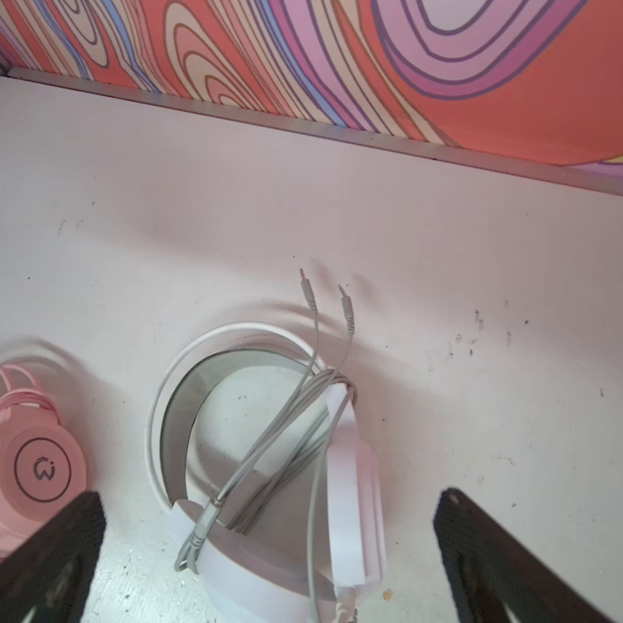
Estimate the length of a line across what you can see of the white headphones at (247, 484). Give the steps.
Physical span ≈ 16.0 cm
Edges: (166, 509), (371, 448)
Span in pixels = √((371 − 166)² + (509 − 448)²) = 214 px
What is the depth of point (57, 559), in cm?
7.1
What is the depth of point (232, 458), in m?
0.322
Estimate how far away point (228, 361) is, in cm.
32.2
